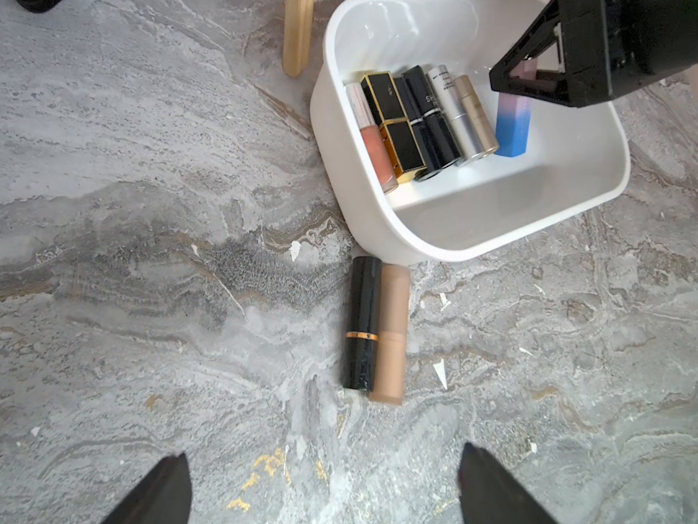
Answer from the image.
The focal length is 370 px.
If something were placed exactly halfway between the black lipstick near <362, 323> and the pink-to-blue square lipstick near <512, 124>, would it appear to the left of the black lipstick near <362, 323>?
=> no
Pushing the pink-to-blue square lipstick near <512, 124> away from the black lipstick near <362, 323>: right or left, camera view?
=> right
